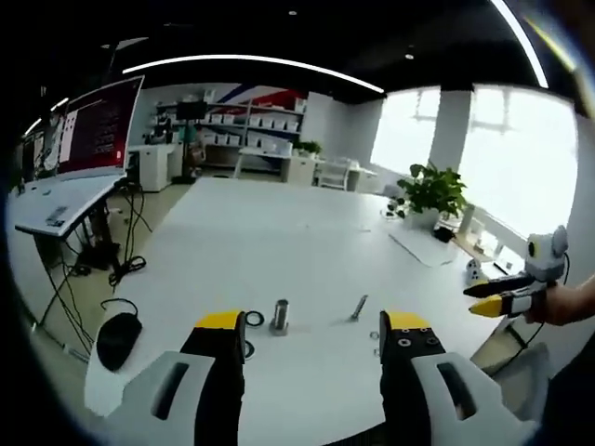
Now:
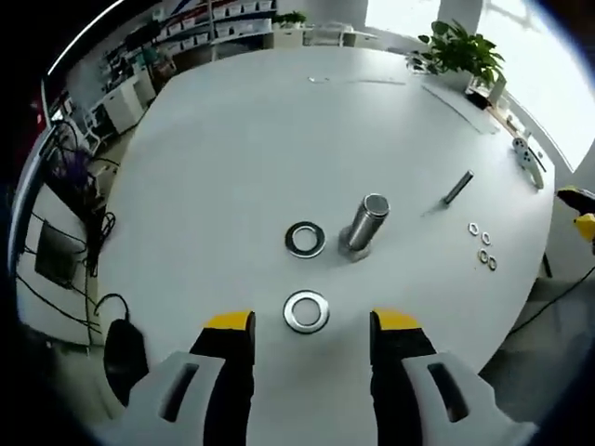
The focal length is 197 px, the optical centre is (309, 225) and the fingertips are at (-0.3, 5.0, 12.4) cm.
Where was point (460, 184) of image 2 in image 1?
[360, 304]
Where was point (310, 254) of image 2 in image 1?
[254, 326]
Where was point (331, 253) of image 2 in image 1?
[265, 328]
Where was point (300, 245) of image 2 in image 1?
[250, 321]
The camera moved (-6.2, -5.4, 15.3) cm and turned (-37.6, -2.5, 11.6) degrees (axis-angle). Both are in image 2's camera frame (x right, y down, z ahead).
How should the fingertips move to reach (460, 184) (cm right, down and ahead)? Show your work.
Same point in image 1: (360, 304)
Lens distortion: too large to triangulate
Depth by eye ≈ 16.8 cm
Right of the camera ≈ 16.8 cm
Down from the camera ≈ -4.6 cm
From the fingertips = (right, down, depth) − fingertips = (16.8, -4.6, 16.8) − (-0.3, 5.0, 12.4) = (17.1, -9.6, 4.4) cm
Between the fingers? no
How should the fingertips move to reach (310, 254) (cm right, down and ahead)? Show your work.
Same point in image 1: (254, 326)
Lens distortion: too large to triangulate
Depth by eye ≈ 17.1 cm
Right of the camera = (x − centre x) × depth / focal length = (310 − 309) × 17.1 / 197 = 0.1 cm
Down from the camera = (y − centre y) × depth / focal length = (254 − 225) × 17.1 / 197 = 2.5 cm
From the fingertips = (right, down, depth) − fingertips = (0.1, 2.5, 17.1) − (-0.3, 5.0, 12.4) = (0.4, -2.5, 4.7) cm
Between the fingers? no
